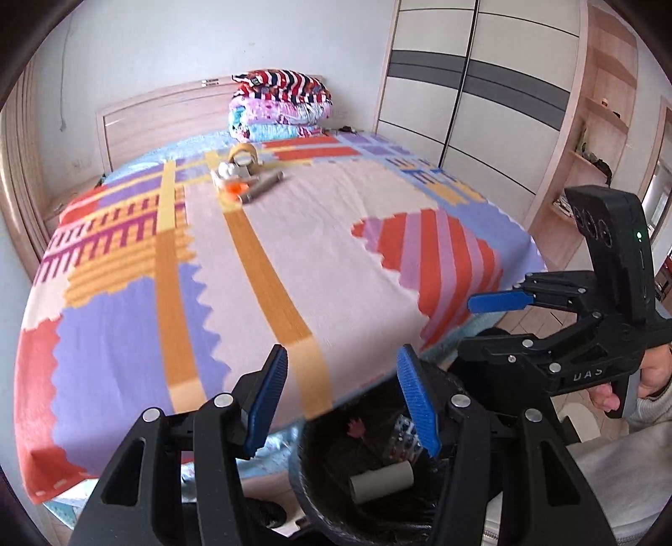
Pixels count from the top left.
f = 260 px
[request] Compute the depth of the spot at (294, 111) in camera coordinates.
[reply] Roughly 134.7 cm
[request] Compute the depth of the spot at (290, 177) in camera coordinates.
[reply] Roughly 36.6 cm
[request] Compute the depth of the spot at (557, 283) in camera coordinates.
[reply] Roughly 16.4 cm
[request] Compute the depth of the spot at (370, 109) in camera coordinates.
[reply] Roughly 203.7 cm
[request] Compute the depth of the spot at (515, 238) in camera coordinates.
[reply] Roughly 35.5 cm
